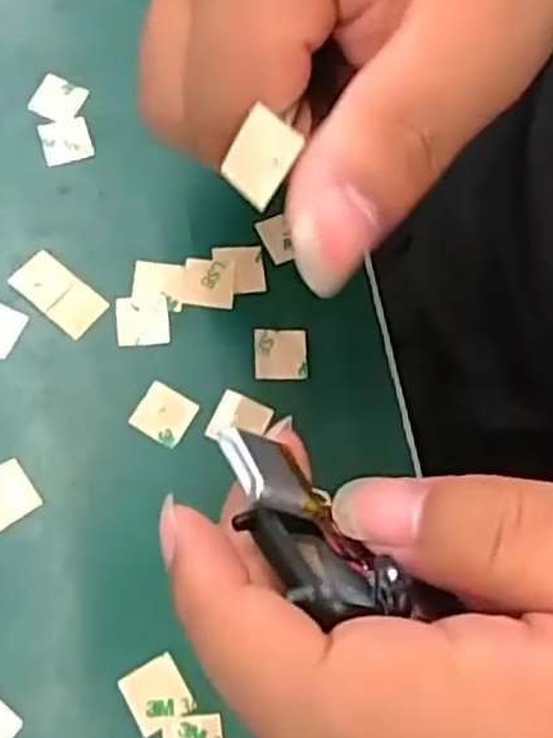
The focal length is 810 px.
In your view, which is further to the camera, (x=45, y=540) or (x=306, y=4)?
(x=45, y=540)

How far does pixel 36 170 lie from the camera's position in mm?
251

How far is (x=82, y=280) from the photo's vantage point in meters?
0.241

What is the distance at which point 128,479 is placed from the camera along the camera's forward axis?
0.225 metres

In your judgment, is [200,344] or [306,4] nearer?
[306,4]

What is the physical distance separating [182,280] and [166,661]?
4.31 inches

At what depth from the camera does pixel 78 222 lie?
24.7 cm

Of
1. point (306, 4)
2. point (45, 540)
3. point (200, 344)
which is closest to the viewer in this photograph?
point (306, 4)

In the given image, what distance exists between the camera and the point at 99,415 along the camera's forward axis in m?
0.229

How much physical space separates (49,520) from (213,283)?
8.6 cm

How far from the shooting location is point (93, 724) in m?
0.203

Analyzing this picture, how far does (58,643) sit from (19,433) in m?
0.058

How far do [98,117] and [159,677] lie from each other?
17.3cm

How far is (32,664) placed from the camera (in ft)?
0.672

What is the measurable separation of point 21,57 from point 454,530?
20.8 centimetres

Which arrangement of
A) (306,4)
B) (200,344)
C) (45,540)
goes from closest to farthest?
(306,4), (45,540), (200,344)

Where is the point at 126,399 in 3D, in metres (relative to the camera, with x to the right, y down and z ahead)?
(-0.044, 0.009, 0.232)

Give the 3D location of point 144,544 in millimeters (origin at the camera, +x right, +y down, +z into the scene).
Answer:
(-37, 48, 220)

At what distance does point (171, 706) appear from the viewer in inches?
8.19

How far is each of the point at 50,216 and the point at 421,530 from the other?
151 millimetres

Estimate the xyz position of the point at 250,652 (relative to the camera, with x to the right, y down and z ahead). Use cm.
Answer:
(-0.5, 4.7, 13.5)

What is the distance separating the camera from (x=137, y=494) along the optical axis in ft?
0.736
